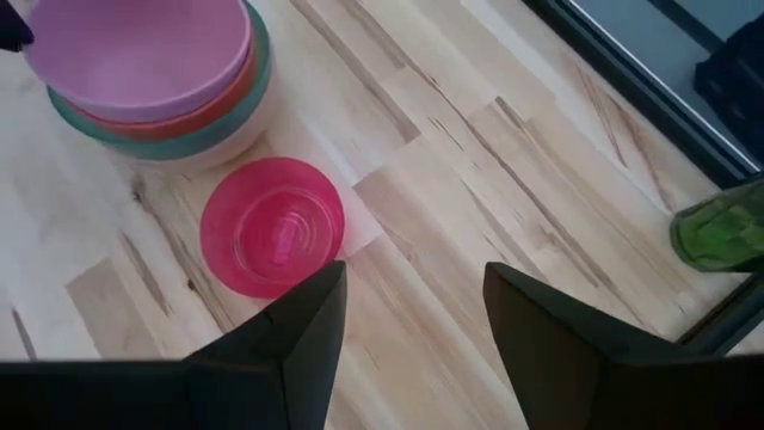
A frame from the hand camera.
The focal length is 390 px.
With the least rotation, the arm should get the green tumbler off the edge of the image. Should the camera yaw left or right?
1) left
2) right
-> 1
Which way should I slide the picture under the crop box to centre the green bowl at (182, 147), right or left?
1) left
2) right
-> 2
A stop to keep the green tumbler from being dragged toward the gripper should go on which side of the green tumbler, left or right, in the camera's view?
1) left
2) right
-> 1
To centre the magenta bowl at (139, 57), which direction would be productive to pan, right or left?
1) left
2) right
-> 1
